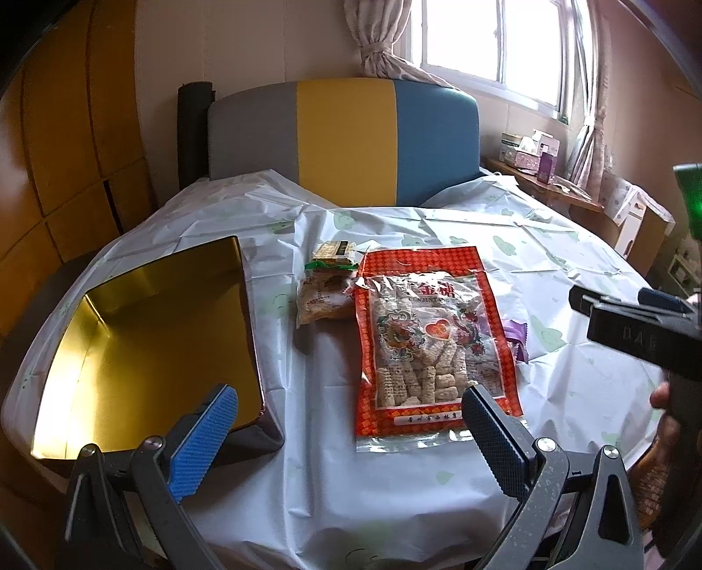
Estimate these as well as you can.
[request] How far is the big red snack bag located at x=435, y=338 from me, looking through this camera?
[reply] Estimated at 8.7 in.
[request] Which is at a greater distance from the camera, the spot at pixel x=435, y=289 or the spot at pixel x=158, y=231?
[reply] The spot at pixel x=158, y=231, it's more distant.
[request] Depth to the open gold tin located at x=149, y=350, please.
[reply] Somewhere near 9.6 in.
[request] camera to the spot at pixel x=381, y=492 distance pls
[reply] Looks like 6.0 in.
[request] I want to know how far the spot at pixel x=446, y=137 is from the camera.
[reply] Roughly 33.4 in from the viewpoint.
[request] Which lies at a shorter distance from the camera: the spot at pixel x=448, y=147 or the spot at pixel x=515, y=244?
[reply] The spot at pixel x=515, y=244, it seems.
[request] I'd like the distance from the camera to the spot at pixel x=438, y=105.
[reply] It's roughly 31.0 in from the lens.
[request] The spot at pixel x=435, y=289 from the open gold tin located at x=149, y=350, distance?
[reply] Roughly 12.6 in.
